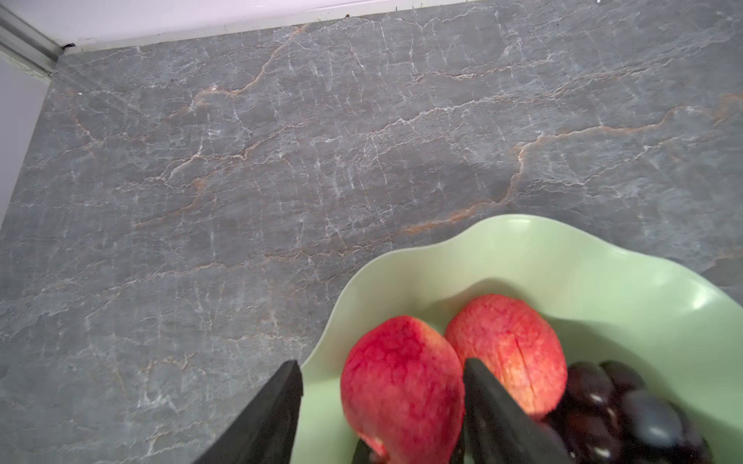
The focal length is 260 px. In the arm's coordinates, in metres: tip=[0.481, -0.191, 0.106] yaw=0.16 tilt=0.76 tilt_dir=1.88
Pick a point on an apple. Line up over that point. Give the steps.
Apple: pixel (401, 389)
Spot straight below the gripper: (371, 379)
Gap right in the image ≈ 0.011 m
Gap up in the image ≈ -0.002 m
Image right, in the arm's axes = (cos(yaw), sin(yaw)) = (cos(0.16), sin(0.16)) = (0.987, 0.159)
Image up, in the arm's axes = (-sin(yaw), cos(yaw)) = (-0.159, 0.987)
Move = gap right × image right + gap up × image up = 0.011 × (0.987, 0.159) + (-0.002) × (-0.159, 0.987) = (0.011, 0.000) m
Goal = tip + move = (0.481, -0.191) + (0.011, 0.000) = (0.492, -0.191) m
Distance to move = √(0.011² + 0.000²) = 0.011 m
Already lined up (within 0.02 m)? 0.011 < 0.02, so yes
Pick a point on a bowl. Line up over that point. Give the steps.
Bowl: pixel (523, 248)
Spot straight below the gripper: (371, 379)
Gap right in the image ≈ 0.072 m
Gap up in the image ≈ 0.049 m
Image right, in the arm's axes = (cos(yaw), sin(yaw)) = (cos(0.16), sin(0.16)) = (0.987, 0.159)
Image up, in the arm's axes = (-sin(yaw), cos(yaw)) = (-0.159, 0.987)
Move = gap right × image right + gap up × image up = 0.072 × (0.987, 0.159) + 0.049 × (-0.159, 0.987) = (0.063, 0.060) m
Goal = tip + move = (0.481, -0.191) + (0.063, 0.060) = (0.544, -0.131) m
Distance to move = √(0.063² + 0.060²) = 0.087 m
Already lined up (within 0.02 m)? 0.087 ≥ 0.02, so no
